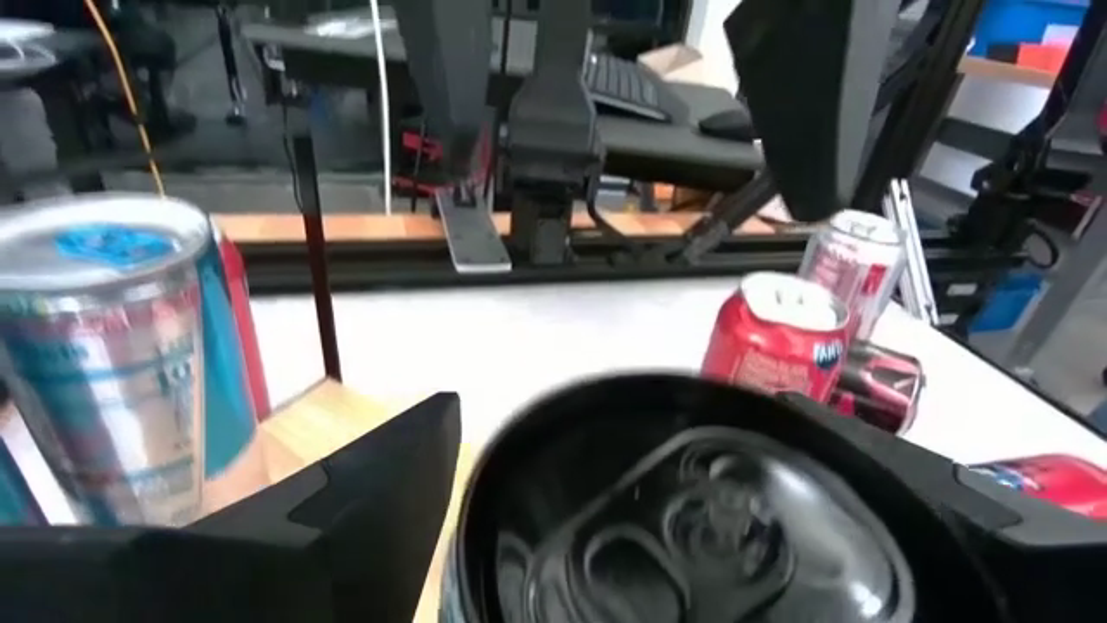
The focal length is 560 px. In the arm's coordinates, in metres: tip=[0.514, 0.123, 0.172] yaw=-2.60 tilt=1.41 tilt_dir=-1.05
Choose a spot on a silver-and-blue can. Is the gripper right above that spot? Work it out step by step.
Silver-and-blue can: pixel (121, 353)
Going straight down, the gripper lands: below the picture
Gap right in the picture ≈ -0.113 m
Gap up in the picture ≈ 0.026 m
Picture right, in the arm's axes = (cos(yaw), sin(yaw)) = (cos(-2.60), sin(-2.60)) = (-0.857, -0.516)
Picture up, in the arm's axes = (-sin(yaw), cos(yaw)) = (0.516, -0.857)
Move = gap right · picture right + gap up · picture up = -0.113 · (-0.857, -0.516) + 0.026 · (0.516, -0.857) = (0.110, 0.036) m
New position = tip + move = (0.514, 0.123) + (0.110, 0.036) = (0.624, 0.159) m
Length of the move = √(0.110² + 0.036²) = 0.116 m
Lined up (within 0.02 m)? 0.116 ≥ 0.02, so no
